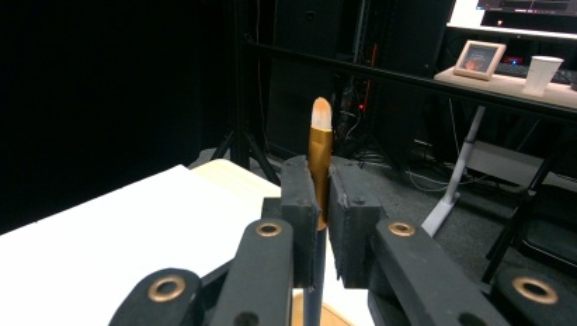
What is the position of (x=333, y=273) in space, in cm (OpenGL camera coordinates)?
(5.9, -14.4, -39.9)

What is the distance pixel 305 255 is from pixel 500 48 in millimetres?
1215

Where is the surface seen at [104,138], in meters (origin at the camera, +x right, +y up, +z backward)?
(-0.735, 0.098, -1.217)

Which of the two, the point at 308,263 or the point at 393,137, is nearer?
the point at 308,263

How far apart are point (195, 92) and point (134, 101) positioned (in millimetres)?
343

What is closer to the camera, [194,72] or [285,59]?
[285,59]

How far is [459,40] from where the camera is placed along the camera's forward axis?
1341mm

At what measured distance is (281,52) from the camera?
49.05 inches

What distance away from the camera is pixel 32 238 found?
42.3 centimetres

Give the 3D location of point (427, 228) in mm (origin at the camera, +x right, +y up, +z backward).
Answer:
(646, -303, -1410)

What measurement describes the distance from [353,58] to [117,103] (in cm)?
132.4

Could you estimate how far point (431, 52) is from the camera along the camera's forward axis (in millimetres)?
1368

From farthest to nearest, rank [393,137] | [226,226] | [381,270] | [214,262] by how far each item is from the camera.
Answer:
[393,137] > [226,226] > [214,262] > [381,270]

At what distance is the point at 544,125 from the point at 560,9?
51.3cm

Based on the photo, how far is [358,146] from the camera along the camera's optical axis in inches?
79.33

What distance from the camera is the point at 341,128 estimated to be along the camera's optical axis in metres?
1.943

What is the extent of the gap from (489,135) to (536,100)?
884mm

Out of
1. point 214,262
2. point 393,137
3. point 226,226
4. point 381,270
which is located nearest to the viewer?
point 381,270

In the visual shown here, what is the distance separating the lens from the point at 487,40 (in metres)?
1.274

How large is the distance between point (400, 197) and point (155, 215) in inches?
57.60

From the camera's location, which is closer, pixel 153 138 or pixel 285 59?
pixel 285 59

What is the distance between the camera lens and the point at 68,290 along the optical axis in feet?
1.174

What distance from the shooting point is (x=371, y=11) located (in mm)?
1766
